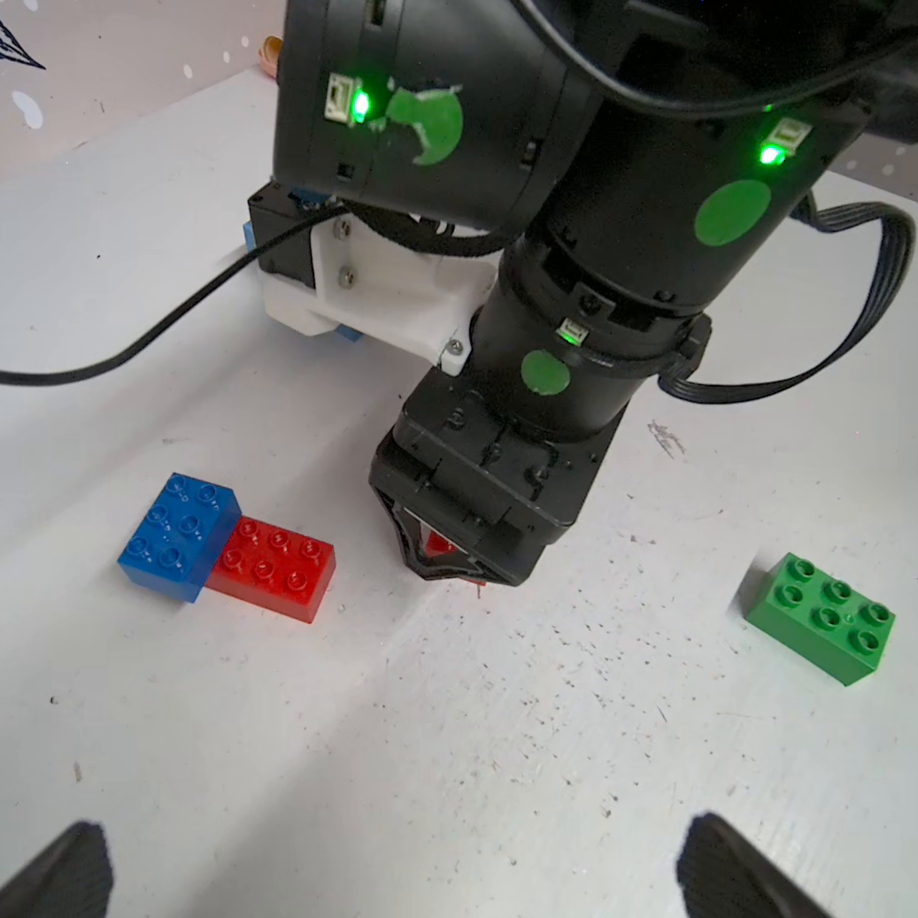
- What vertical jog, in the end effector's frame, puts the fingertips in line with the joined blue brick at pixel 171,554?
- It's 4.7 cm down in the gripper's frame.
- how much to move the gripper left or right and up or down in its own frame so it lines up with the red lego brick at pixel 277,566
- It's 5.1 cm to the left and 6.0 cm down in the gripper's frame.
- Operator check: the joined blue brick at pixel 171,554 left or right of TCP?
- Hmm, left.
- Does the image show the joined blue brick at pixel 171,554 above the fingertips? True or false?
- True.
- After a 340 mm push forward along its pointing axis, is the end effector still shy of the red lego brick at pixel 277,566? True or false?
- false
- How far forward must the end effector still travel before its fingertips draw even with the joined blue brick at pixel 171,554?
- Around 15.9 cm forward.
